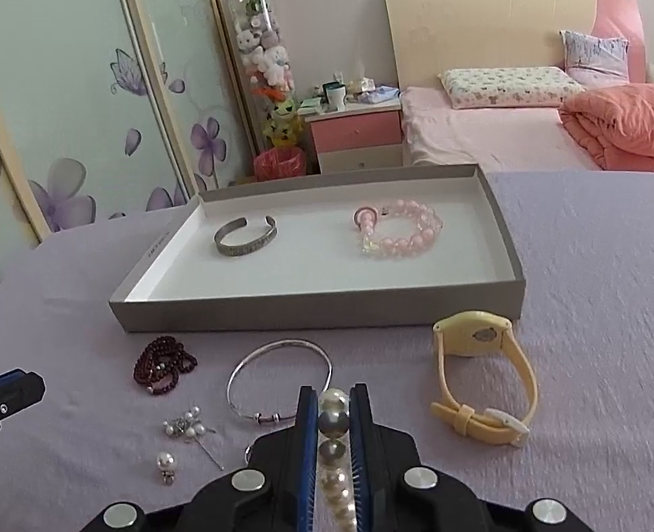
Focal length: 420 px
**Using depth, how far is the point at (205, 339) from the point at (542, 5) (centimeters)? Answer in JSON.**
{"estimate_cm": 231.9}

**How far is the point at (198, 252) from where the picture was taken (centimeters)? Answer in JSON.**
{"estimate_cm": 42.4}

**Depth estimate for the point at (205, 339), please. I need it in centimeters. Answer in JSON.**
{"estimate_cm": 31.2}

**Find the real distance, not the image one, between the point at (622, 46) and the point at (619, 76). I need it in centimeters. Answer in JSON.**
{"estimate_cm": 20.1}

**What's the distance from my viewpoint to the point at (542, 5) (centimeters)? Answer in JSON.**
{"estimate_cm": 166.3}

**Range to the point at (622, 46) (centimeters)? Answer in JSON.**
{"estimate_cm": 160.2}

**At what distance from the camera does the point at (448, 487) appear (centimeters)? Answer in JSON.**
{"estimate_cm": 6.6}

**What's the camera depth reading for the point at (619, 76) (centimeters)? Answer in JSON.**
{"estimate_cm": 163.1}

